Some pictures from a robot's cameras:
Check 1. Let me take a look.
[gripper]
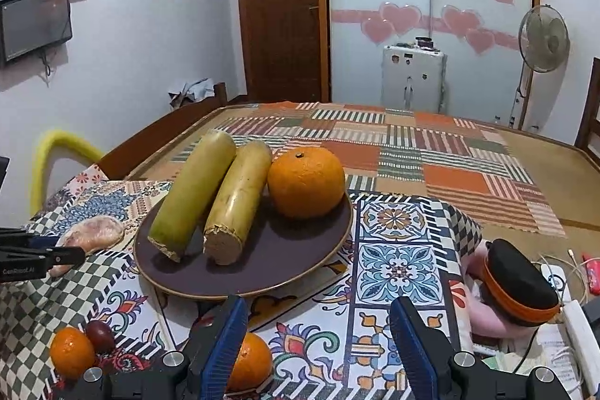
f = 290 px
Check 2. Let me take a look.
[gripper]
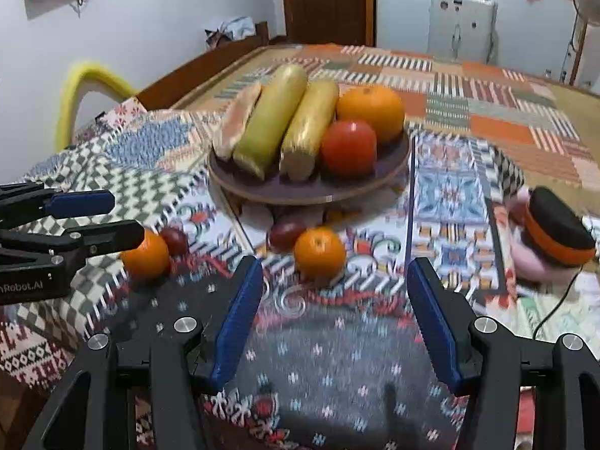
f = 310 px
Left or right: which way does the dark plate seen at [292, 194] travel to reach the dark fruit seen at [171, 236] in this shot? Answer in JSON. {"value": "left"}
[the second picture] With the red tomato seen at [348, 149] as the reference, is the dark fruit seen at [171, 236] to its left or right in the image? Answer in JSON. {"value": "left"}
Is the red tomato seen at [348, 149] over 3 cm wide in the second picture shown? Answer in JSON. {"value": true}
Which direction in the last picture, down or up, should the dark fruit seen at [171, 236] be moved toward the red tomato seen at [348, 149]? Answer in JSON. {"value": "up"}
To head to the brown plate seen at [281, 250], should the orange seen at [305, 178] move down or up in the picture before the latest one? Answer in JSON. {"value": "down"}
